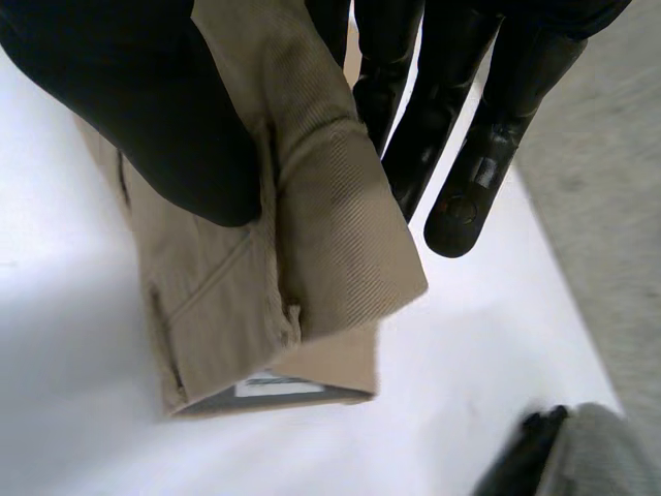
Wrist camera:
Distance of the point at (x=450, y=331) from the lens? 461 millimetres.
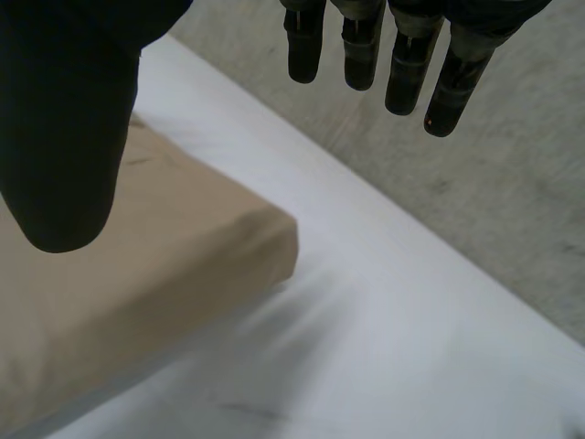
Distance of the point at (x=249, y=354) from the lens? 228 millimetres.
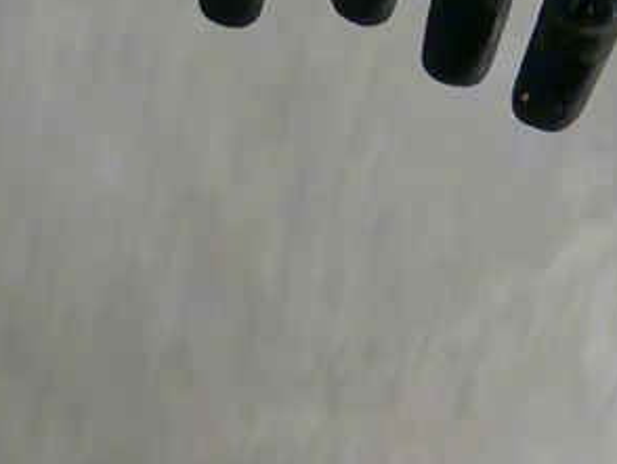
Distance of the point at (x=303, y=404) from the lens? 840 millimetres.
